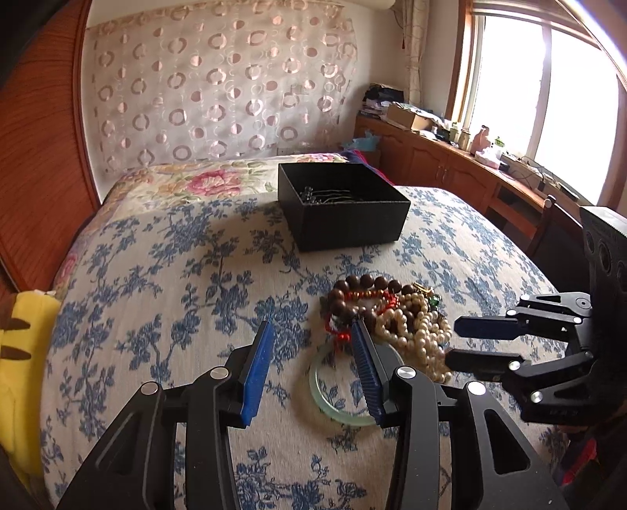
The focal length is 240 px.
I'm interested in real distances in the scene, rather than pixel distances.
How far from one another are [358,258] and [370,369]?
7.16 inches

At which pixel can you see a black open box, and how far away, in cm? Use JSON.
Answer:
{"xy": [340, 208], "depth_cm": 22.7}

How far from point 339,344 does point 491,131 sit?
1.78 meters

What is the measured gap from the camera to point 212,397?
0.207 feet

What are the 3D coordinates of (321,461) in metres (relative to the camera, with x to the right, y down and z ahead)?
(0.005, 0.118, 0.111)

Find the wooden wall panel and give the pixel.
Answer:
[35, 157]

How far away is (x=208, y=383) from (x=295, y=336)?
11.3 centimetres

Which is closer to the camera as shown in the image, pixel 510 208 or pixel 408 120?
pixel 510 208

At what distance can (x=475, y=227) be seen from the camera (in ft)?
1.16

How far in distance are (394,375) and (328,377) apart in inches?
3.58

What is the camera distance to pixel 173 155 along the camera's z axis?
5.286 feet

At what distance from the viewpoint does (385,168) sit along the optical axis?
5.923 feet

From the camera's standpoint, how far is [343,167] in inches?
12.92

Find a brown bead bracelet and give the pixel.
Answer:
(352, 290)

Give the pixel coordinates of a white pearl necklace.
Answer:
(419, 334)

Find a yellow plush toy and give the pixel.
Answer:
[23, 353]

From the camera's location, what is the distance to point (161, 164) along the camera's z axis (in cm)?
161.4

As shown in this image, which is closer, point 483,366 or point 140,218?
point 483,366

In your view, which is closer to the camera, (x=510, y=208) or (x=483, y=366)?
(x=483, y=366)

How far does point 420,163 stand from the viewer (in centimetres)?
145.7

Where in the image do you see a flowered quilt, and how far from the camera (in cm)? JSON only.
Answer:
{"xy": [211, 177], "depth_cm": 107.1}

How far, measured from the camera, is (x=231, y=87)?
143.4cm

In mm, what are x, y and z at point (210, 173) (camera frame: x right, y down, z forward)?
(-534, -486, 1103)
